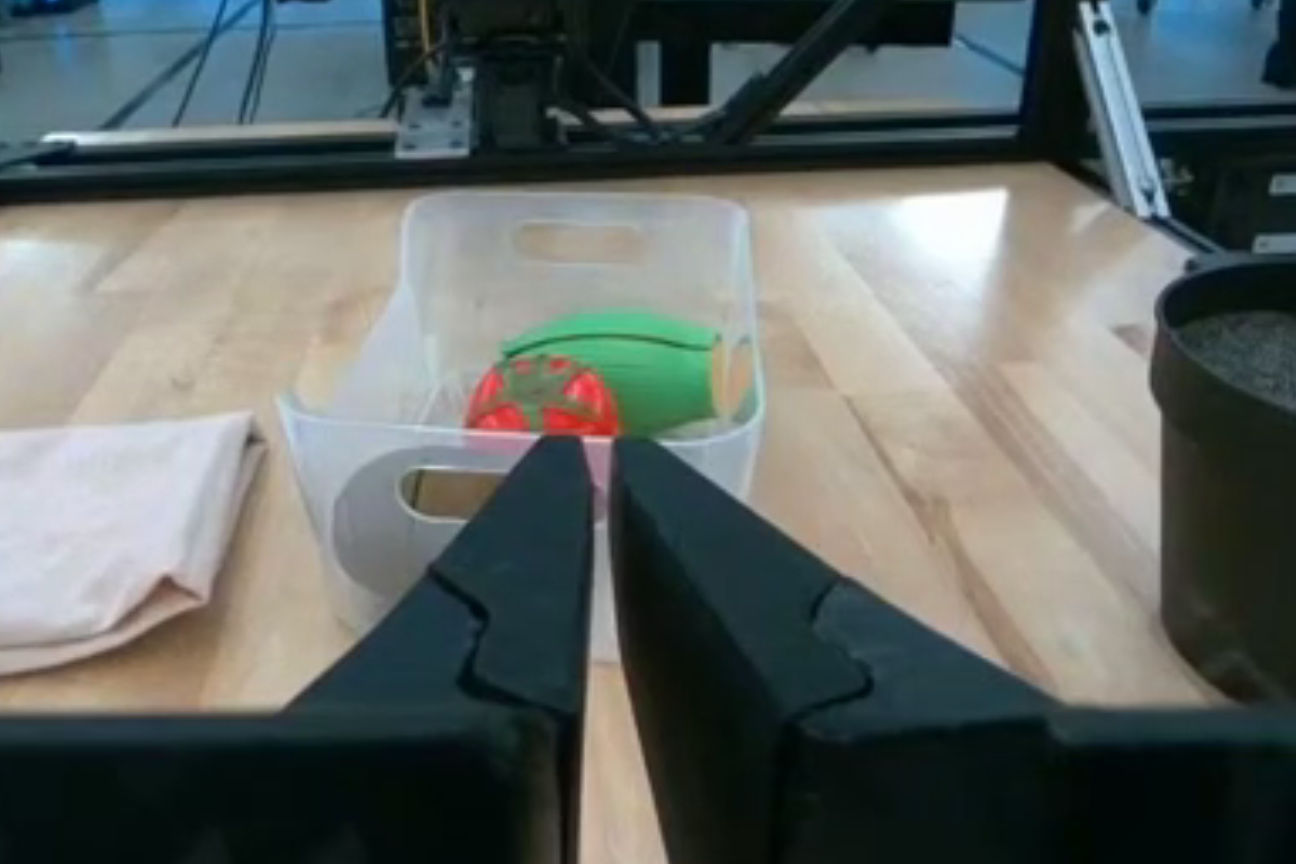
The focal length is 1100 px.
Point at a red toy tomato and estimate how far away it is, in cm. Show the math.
Pixel: (538, 393)
Edges: (474, 394), (612, 394)
Apparent span = 612 − 474 = 138 px
Actual span ≈ 4.8 cm
Depth = focal length × actual span ÷ apparent span = 1100 × 4.8 ÷ 138 = 38.3 cm
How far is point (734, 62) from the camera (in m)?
1.086
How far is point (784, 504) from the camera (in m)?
0.388
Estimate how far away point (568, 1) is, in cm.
68.7
